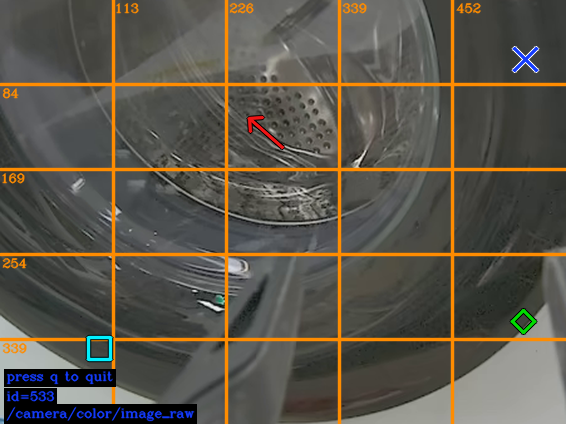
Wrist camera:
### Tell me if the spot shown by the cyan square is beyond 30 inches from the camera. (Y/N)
N

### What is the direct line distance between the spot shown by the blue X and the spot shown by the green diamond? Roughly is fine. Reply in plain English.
The estimated distance from the spot shown by the green diamond to the spot shown by the blue X is 6 inches.

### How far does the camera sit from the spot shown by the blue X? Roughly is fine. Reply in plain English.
The spot shown by the blue X lies at roughly 12 inches from the camera.

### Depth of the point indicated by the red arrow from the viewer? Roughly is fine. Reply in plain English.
The depth of the point indicated by the red arrow is 19 inches.

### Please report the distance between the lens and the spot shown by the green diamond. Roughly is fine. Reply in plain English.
The spot shown by the green diamond lies at roughly 14 inches from the camera.

